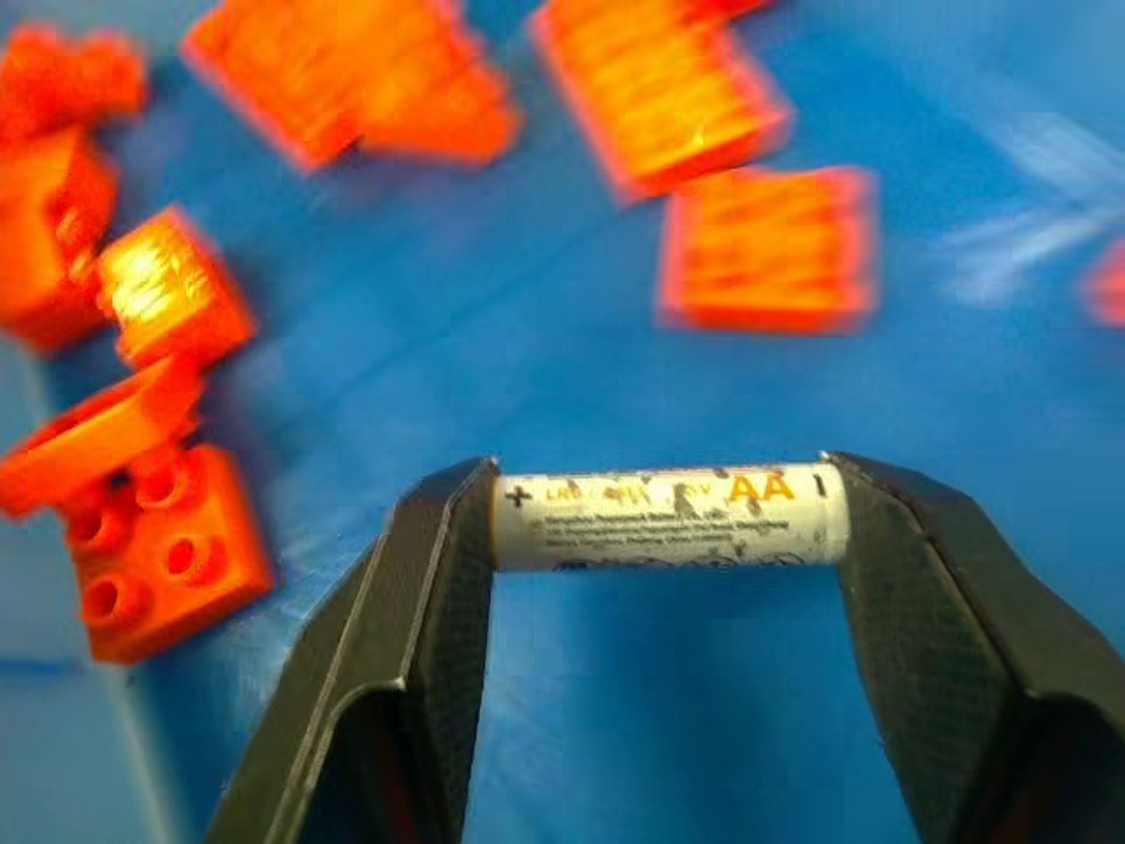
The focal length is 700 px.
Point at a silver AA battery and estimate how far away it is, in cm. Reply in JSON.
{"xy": [670, 516], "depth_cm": 9.4}
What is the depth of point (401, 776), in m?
0.07
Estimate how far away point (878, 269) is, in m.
0.14
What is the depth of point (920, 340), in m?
0.14
